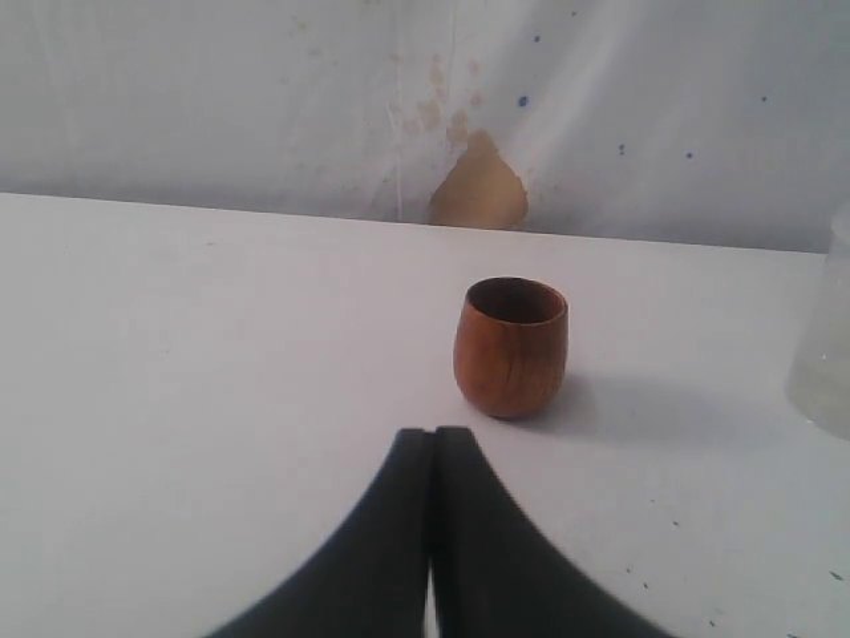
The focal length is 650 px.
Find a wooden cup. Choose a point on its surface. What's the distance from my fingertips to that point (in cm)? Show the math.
Where the fingertips would meet: pixel (432, 464), depth ≈ 12.0 cm
Wooden cup: pixel (511, 328), depth ≈ 39.4 cm
Forward = object depth - fingertip depth = 39.4 - 12.0 = 27.4 cm
Right of the fingertips ≈ 5.2 cm
Down from the fingertips ≈ -0.8 cm
Straight-line distance = sqrt(forward^2 + right^2 + down^2) = sqrt(27.4^2 + 5.2^2 + (-0.8)^2) = 27.9 cm
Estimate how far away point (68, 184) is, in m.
0.794
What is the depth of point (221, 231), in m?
0.707
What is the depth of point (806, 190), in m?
0.724
